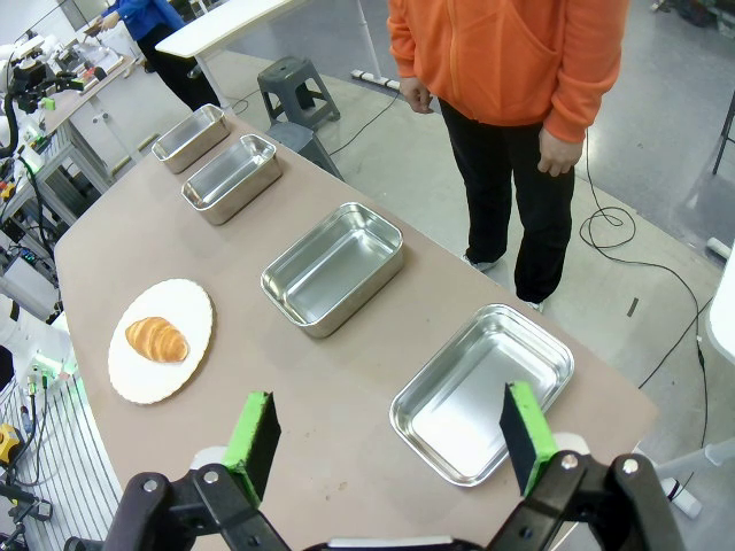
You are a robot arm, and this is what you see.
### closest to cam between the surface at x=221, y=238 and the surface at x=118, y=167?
the surface at x=221, y=238

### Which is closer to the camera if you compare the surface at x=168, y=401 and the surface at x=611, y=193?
the surface at x=168, y=401

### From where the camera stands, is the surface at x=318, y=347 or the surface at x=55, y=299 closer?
the surface at x=318, y=347

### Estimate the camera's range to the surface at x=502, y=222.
approximately 1.34 m

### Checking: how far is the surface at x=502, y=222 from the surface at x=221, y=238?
approximately 0.96 m

